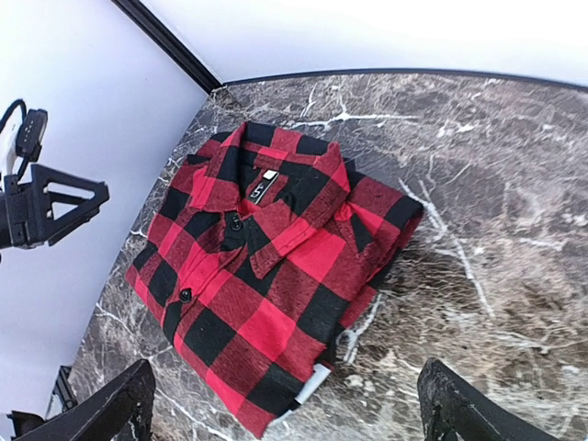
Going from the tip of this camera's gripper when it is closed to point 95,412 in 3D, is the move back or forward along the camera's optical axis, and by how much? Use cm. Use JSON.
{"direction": "back", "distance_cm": 3.5}

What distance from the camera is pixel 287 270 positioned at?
0.25m

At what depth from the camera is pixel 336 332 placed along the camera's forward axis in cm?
24.3

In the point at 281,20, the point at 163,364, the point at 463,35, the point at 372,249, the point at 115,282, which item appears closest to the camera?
the point at 372,249

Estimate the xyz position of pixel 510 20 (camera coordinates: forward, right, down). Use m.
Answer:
(0.242, 0.254, -0.227)

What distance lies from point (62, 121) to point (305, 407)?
0.59 metres

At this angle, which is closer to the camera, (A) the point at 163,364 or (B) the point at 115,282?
(A) the point at 163,364

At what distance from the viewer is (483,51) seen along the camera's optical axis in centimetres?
30.3

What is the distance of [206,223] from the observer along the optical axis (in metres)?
0.30

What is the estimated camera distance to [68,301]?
52.3 centimetres

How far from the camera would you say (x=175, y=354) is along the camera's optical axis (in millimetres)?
370

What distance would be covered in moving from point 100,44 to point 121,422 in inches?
25.25

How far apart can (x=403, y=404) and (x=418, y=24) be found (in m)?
0.42

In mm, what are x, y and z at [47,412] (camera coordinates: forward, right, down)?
(486, -550, 440)

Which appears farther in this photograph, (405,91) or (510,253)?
(405,91)

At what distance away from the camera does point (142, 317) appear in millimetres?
434

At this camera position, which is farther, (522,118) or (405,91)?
(405,91)

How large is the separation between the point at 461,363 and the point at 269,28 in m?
0.52

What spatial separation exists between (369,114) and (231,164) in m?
0.19

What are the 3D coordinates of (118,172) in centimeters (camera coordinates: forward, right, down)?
(56.2, -33.4, -9.7)

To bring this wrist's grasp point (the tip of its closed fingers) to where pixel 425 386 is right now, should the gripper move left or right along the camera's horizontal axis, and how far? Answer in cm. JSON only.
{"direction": "right", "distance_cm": 4.6}

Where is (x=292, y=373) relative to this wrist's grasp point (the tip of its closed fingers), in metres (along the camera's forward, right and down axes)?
(0.125, 0.005, 0.063)

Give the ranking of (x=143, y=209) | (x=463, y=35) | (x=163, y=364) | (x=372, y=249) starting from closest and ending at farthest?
(x=372, y=249)
(x=463, y=35)
(x=163, y=364)
(x=143, y=209)

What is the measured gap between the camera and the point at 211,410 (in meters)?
0.31

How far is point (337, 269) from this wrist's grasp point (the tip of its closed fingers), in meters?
0.14

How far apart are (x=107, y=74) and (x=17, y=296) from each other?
46.2cm

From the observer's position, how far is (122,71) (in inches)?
20.46
